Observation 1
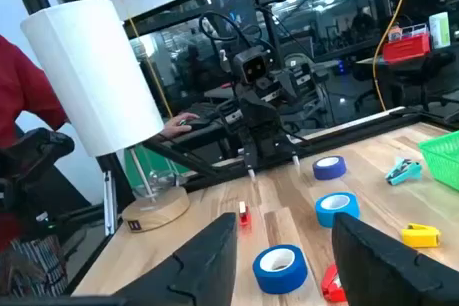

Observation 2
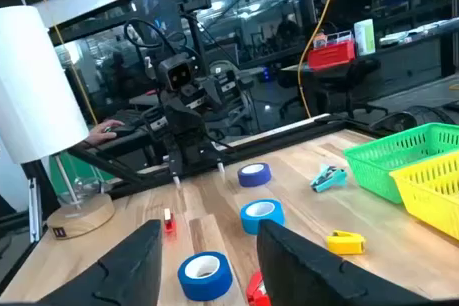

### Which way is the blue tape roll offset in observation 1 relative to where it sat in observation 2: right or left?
right

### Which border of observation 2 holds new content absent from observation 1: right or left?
right

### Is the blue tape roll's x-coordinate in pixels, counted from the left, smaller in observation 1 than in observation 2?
no

